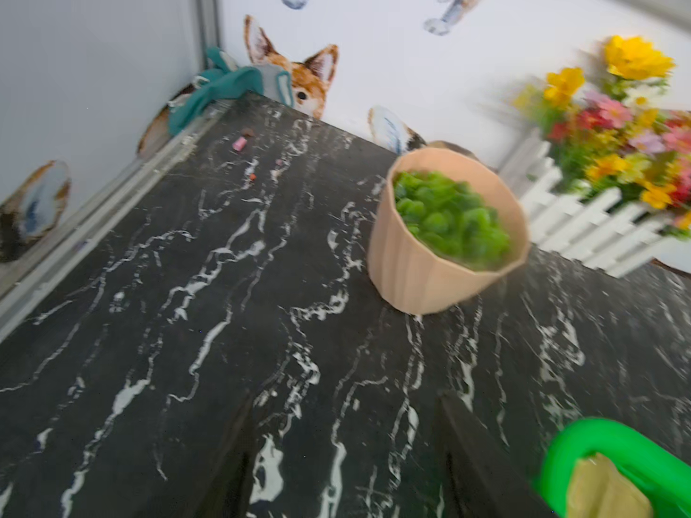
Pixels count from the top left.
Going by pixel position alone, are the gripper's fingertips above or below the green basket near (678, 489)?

above

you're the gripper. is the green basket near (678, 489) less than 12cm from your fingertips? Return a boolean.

false

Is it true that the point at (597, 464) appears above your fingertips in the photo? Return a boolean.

false

